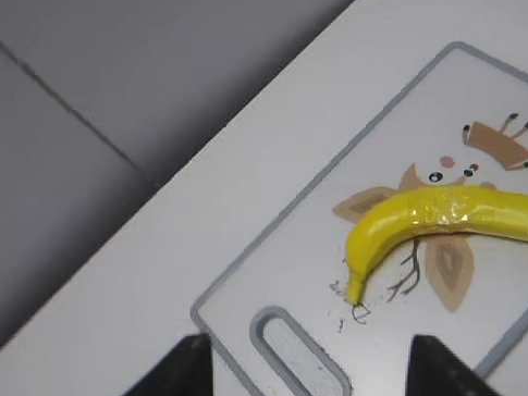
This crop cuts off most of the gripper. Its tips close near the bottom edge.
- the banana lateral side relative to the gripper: right
